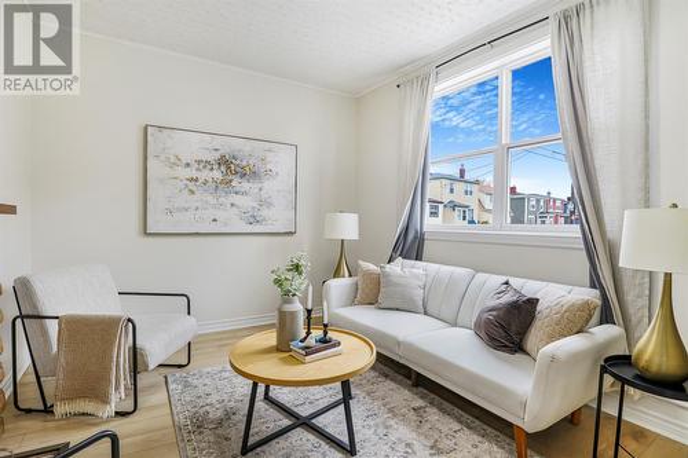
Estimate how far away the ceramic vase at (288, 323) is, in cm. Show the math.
Edge pixels: (290, 296), (288, 351)
Real size: about 32.2 cm
Apparent size = sqrt((290 - 288)^2 + (351 - 296)^2) = 55 px
Focal length: about 360 px
Distance = focal length * real size / apparent size = 360 * 32.2 / 55 = 210.8 cm
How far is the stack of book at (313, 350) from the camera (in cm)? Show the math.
Edge pixels: (291, 354), (340, 341)
Real size: about 28.1 cm
Apparent size = sqrt((340 - 291)^2 + (354 - 341)^2) = 51 px
Distance = focal length * real size / apparent size = 360 * 28.1 / 51 = 198.4 cm
